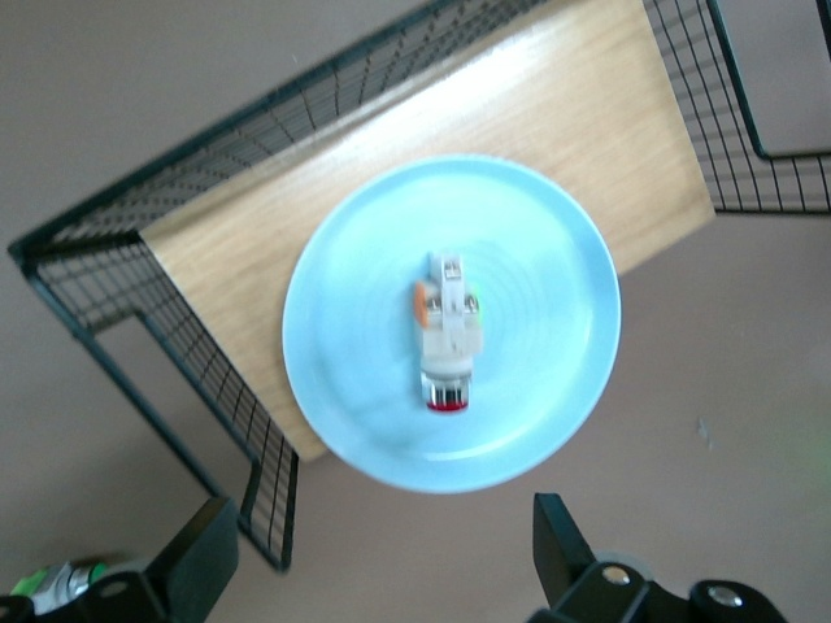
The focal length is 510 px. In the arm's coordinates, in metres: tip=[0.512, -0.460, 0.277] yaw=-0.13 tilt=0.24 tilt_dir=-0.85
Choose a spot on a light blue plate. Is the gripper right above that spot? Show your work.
Light blue plate: pixel (535, 256)
Spot straight below the gripper: (360, 374)
Offset right in the picture ~ 0.102 m
Offset up in the picture ~ 0.063 m
Picture right, in the arm's axes = (cos(yaw), sin(yaw)) = (cos(-0.13), sin(-0.13)) = (0.992, -0.130)
Picture up, in the arm's axes = (-sin(yaw), cos(yaw)) = (0.130, 0.992)
Move = offset right * picture right + offset up * picture up = 0.102 * (0.992, -0.130) + 0.063 * (0.130, 0.992) = (0.109, 0.049) m
Goal = tip + move = (0.512, -0.460) + (0.109, 0.049) = (0.621, -0.411) m
Length of the move = sqrt(0.109**2 + 0.049**2) = 0.120 m
Lined up (within 0.02 m)? 0.120 >= 0.02, so no
